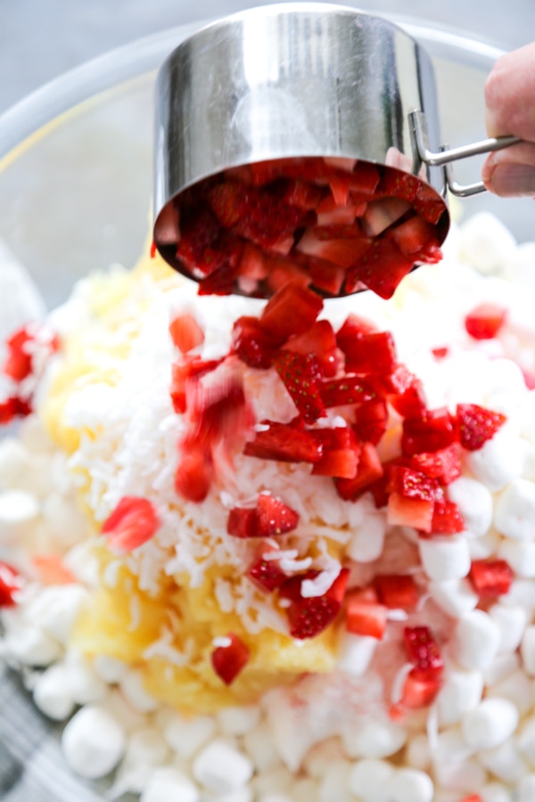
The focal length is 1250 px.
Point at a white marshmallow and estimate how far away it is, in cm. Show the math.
Location: (93, 742)
Edge pixels: (92, 779), (94, 705)
Size in the image = sqrt((94 - 92)**2 + (779 - 705)**2) = 74 px
Actual size ~ 1.6 cm
Depth = focal length * actual size / size in the image = 1250 * 1.6 / 74 = 27.0 cm
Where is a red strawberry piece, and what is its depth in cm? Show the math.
Location: (283, 444)
Edge pixels: (246, 443), (322, 448)
Size in the image = sqrt((322 - 246)**2 + (448 - 443)**2) = 76 px
Actual size ~ 1.5 cm
Depth = focal length * actual size / size in the image = 1250 * 1.5 / 76 = 24.7 cm
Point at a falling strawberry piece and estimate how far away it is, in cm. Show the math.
Location: (312, 606)
Edge pixels: (290, 626), (348, 570)
Size in the image = sqrt((348 - 290)**2 + (626 - 570)**2) = 81 px
Actual size ~ 1.6 cm
Depth = focal length * actual size / size in the image = 1250 * 1.6 / 81 = 24.7 cm
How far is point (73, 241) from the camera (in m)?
0.317
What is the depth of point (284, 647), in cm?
24.8
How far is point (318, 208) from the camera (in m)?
0.233
